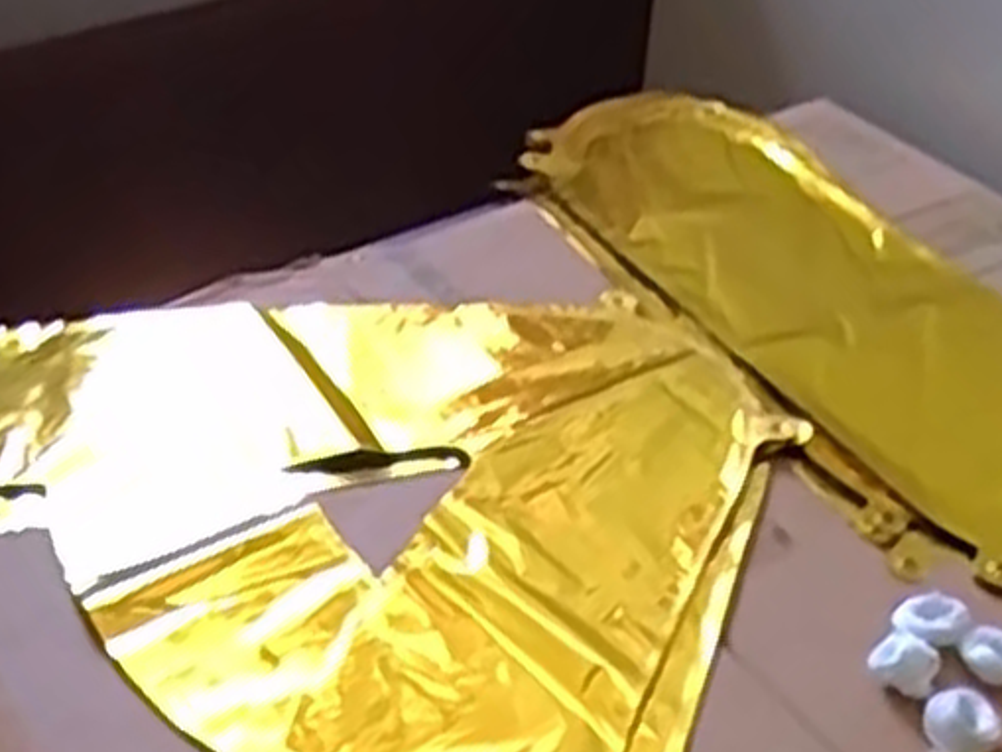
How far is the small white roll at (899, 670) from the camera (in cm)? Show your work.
Endpoints: (871, 649), (937, 678)
Physical span ~ 2.4 cm
Span in the image = sqrt((937 - 871)**2 + (678 - 649)**2) = 72 px
Focal length ~ 1430 px
Distance = focal length * physical span / span in the image = 1430 * 2.4 / 72 = 47.7 cm
